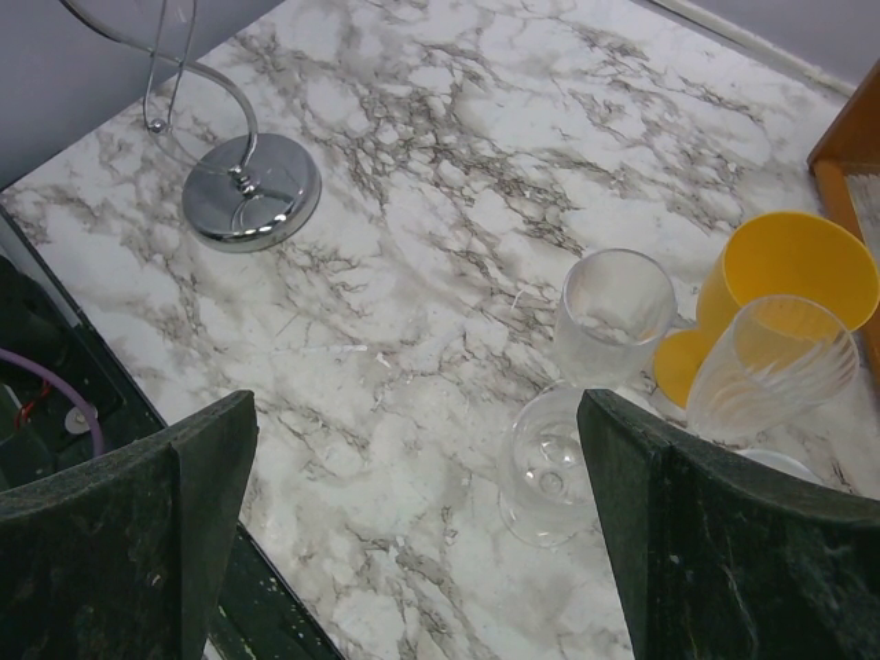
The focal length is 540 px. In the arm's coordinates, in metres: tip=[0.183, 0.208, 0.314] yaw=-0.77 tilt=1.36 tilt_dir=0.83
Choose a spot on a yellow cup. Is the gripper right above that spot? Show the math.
Yellow cup: pixel (792, 253)
Where the gripper would land: (469, 533)
Offset right in the picture ≈ 0.208 m
Offset up in the picture ≈ 0.136 m
Picture right, in the arm's axes = (cos(yaw), sin(yaw)) = (cos(-0.77), sin(-0.77)) = (0.718, -0.696)
Picture up, in the arm's axes = (-sin(yaw), cos(yaw)) = (0.696, 0.718)
Move = offset right * picture right + offset up * picture up = 0.208 * (0.718, -0.696) + 0.136 * (0.696, 0.718) = (0.244, -0.047) m
Goal = tip + move = (0.183, 0.208) + (0.244, -0.047) = (0.427, 0.161) m
Length of the move = sqrt(0.244^2 + (-0.047)^2) = 0.248 m
Lined up (within 0.02 m)? 0.248 >= 0.02, so no
